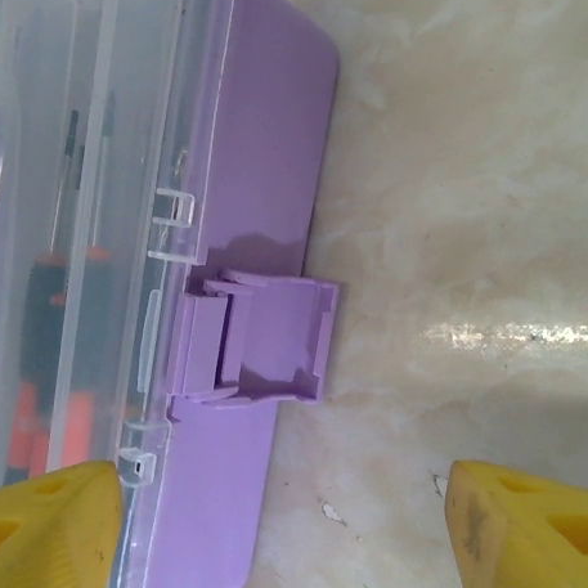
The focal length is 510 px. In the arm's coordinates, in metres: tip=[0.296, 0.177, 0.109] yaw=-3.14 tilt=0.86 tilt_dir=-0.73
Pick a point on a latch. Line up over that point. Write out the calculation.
Latch: at (256, 342)
Going straight down, the gripper lands at: (475, 417)
Error right in the picture ≈ -0.065 m
Error up in the picture ≈ 0.025 m
Picture right, in the arm's axes = (cos(yaw), sin(yaw)) = (cos(-3.14), sin(-3.14)) = (-1.000, -0.002)
Picture up, in the arm's axes = (-sin(yaw), cos(yaw)) = (0.002, -1.000)
Move = error right × picture right + error up × picture up = -0.065 × (-1.000, -0.002) + 0.025 × (0.002, -1.000) = (0.065, -0.025) m
Target = tip + move = (0.296, 0.177) + (0.065, -0.025) = (0.361, 0.152) m
Distance to move = √(0.065² + (-0.025)²) = 0.070 m
Lined up before moving (within 0.02 m)? 0.070 ≥ 0.02, so no
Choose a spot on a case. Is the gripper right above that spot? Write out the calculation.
Case: at (256, 149)
Going straight down, the gripper lands at: (475, 417)
Error right in the picture ≈ -0.054 m
Error up in the picture ≈ 0.091 m
Picture right, in the arm's axes = (cos(yaw), sin(yaw)) = (cos(-3.14), sin(-3.14)) = (-1.000, -0.002)
Picture up, in the arm's axes = (-sin(yaw), cos(yaw)) = (0.002, -1.000)
Move = error right × picture right + error up × picture up = -0.054 × (-1.000, -0.002) + 0.091 × (0.002, -1.000) = (0.054, -0.091) m
Target = tip + move = (0.296, 0.177) + (0.054, -0.091) = (0.350, 0.086) m
Distance to move = √(0.054² + (-0.091)²) = 0.106 m
Lined up (within 0.02 m)? 0.106 ≥ 0.02, so no
